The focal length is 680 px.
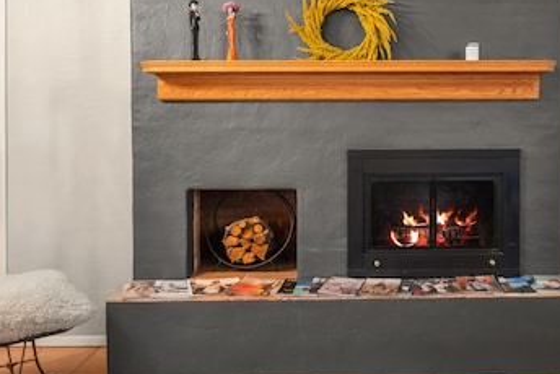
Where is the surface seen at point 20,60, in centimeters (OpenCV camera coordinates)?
(-138, -68, 380)

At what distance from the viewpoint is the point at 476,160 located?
3466 millimetres

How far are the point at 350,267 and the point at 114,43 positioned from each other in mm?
1732

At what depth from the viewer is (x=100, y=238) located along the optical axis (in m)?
3.83

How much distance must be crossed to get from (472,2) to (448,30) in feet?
0.64

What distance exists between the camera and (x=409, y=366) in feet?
10.7

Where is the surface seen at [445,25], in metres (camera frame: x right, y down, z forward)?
(0.86, -0.85, 3.43)

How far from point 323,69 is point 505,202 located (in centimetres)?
119

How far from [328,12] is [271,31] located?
32cm

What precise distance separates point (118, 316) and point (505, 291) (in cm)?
184

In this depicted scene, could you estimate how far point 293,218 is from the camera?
3.88m

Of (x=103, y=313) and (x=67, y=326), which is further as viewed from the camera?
(x=103, y=313)

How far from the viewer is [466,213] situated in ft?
11.8

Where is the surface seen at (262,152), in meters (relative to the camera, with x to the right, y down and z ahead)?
(-0.09, -0.18, 3.57)

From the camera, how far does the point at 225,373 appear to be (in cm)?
334

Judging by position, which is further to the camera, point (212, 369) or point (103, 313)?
point (103, 313)

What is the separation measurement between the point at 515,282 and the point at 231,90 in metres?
1.75

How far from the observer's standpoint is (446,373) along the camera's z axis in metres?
3.24

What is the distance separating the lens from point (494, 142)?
346 cm

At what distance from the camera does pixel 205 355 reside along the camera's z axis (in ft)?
10.9
